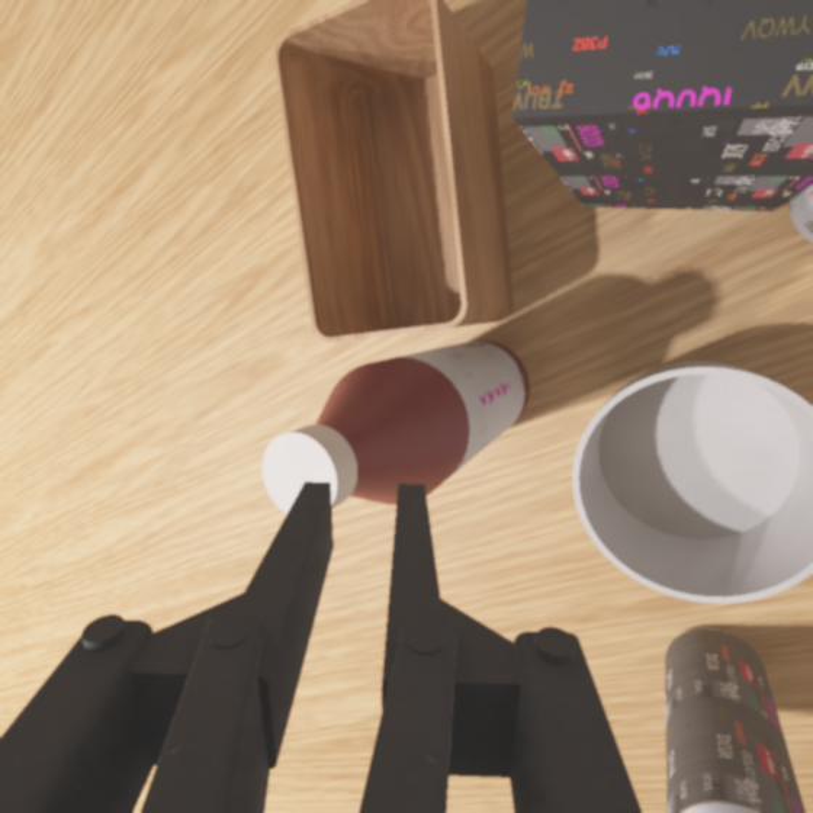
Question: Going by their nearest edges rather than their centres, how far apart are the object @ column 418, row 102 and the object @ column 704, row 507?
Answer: 7.7cm

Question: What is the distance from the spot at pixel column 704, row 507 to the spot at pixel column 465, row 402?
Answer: 17.3cm

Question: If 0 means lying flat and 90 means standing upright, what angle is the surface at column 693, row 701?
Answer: 90 deg

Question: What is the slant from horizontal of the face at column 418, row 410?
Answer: 65 deg

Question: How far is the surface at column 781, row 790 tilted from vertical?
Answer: 0 deg

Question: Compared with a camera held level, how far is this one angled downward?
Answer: 63 deg

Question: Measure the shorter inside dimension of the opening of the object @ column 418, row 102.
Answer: 8.6cm

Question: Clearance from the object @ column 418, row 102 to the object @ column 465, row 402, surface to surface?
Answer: 1.0cm

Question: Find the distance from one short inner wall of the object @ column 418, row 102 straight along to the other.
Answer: 15.3cm

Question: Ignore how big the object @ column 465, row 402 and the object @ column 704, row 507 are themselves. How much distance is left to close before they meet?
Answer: 4.1cm

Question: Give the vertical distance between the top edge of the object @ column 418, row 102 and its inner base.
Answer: 9.0cm

